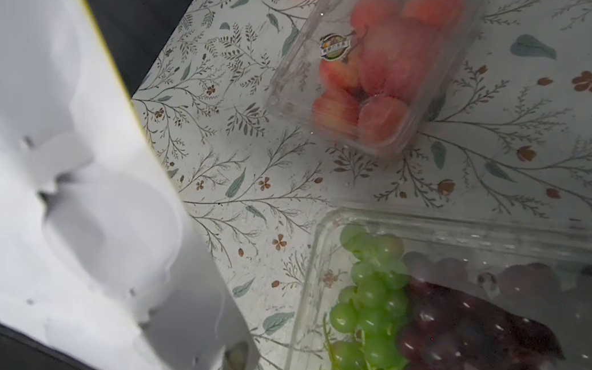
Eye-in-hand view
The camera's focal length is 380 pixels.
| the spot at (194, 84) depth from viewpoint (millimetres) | 509 |
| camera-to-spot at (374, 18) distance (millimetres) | 340 |
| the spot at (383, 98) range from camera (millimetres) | 298 |
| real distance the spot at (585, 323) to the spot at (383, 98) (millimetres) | 167 |
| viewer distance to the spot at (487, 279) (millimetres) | 252 |
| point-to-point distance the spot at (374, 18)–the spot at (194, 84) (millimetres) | 264 |
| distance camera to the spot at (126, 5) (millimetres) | 577 |
